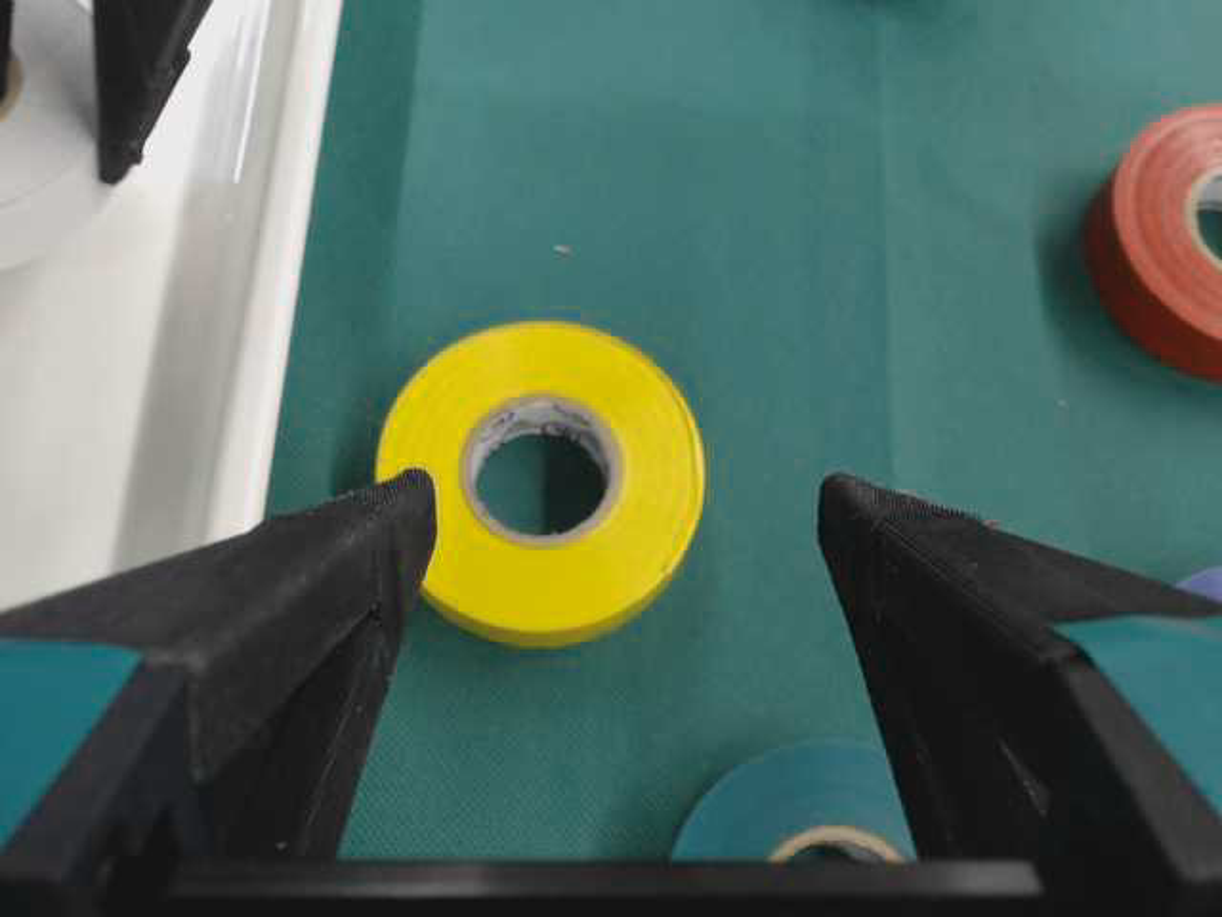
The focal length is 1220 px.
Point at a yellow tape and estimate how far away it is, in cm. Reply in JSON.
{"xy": [531, 377], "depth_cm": 27.9}
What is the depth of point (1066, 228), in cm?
32.7
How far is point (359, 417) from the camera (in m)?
0.293
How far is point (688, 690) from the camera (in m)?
0.276
